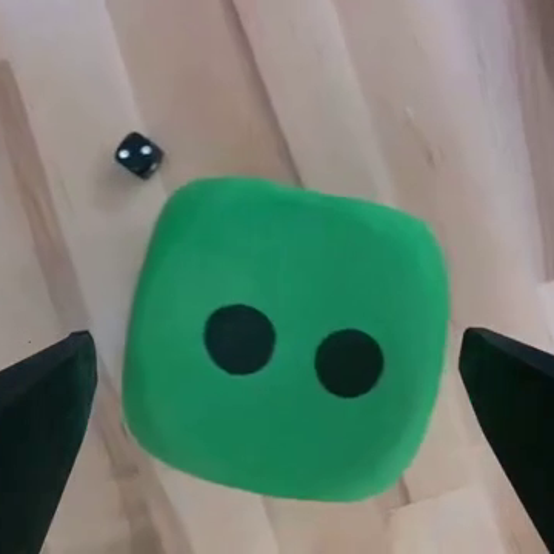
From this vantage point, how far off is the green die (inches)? roughly 4.8 inches
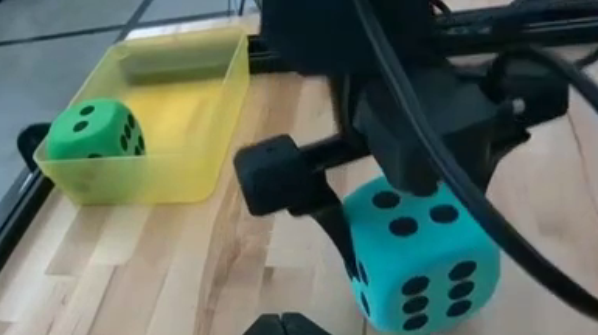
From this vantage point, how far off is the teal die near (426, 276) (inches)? roughly 11.3 inches
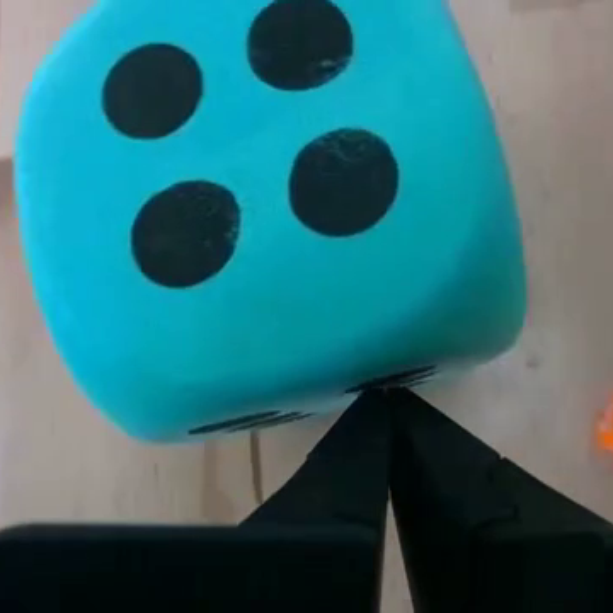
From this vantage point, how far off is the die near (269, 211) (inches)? roughly 3.3 inches
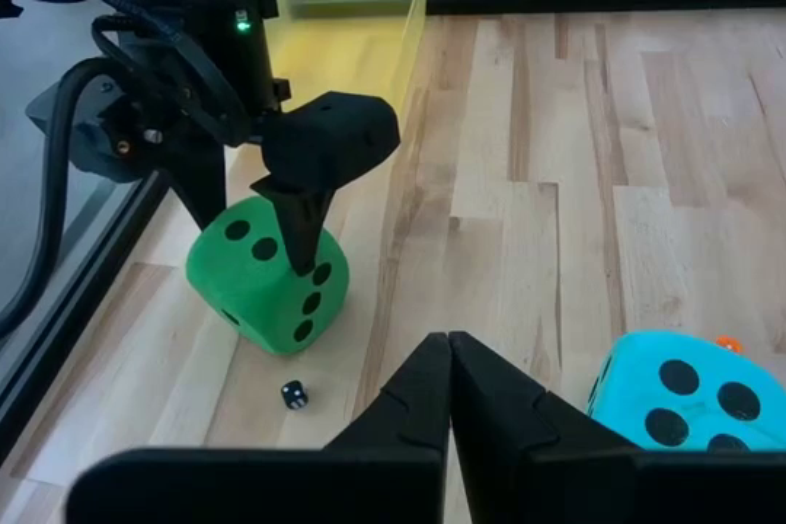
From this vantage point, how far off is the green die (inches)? roughly 11.4 inches
